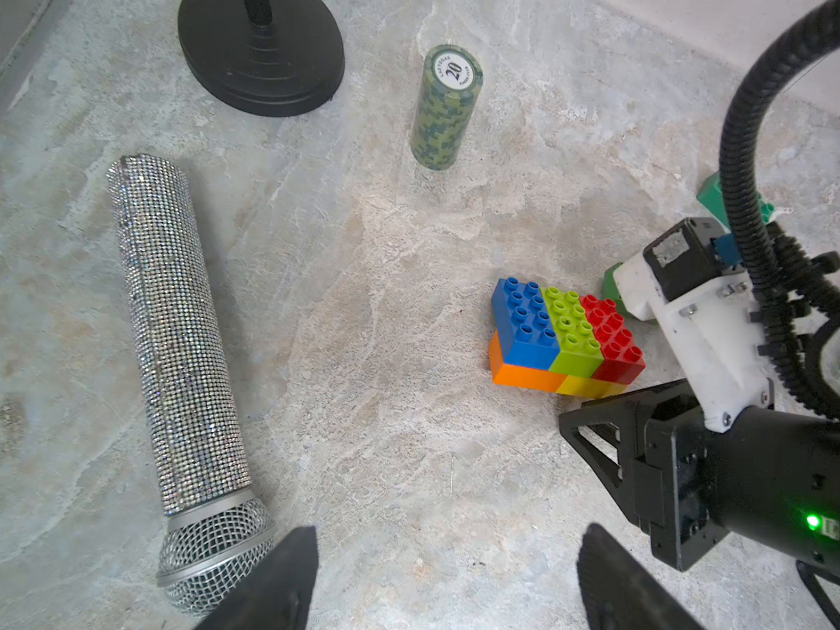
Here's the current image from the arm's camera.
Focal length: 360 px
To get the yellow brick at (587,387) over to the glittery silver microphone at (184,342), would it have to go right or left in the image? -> left
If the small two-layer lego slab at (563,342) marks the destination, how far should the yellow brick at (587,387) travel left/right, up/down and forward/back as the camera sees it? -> 2.4 cm left, 3.0 cm up, 2.1 cm back
